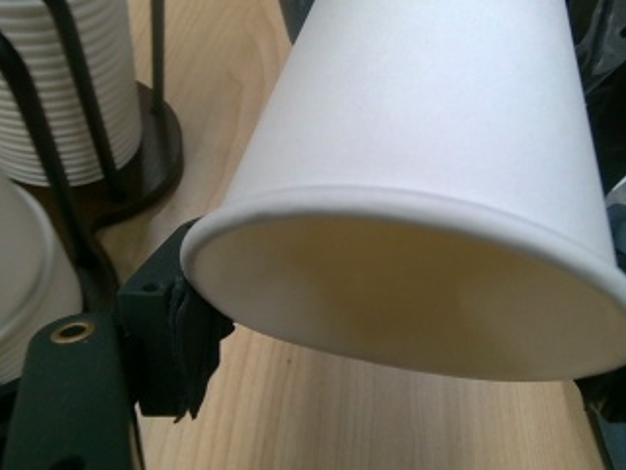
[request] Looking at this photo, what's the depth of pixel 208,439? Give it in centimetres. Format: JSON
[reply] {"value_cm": 18.4}
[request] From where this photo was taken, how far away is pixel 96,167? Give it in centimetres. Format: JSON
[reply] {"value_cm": 21.3}
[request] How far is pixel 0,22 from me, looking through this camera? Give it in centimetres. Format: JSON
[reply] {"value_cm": 14.4}
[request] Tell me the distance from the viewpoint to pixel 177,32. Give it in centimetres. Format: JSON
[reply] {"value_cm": 31.5}
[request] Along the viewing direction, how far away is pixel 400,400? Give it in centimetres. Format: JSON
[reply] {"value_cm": 21.1}
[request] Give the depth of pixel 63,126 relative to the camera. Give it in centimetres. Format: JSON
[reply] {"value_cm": 18.6}
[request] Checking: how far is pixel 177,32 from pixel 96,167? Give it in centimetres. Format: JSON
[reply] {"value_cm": 15.4}
